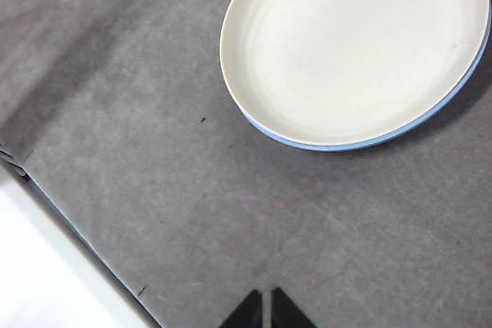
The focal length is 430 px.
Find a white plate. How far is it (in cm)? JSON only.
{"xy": [338, 61], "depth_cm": 34.9}
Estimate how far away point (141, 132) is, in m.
0.412
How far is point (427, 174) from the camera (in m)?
0.297
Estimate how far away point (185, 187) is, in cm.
37.1
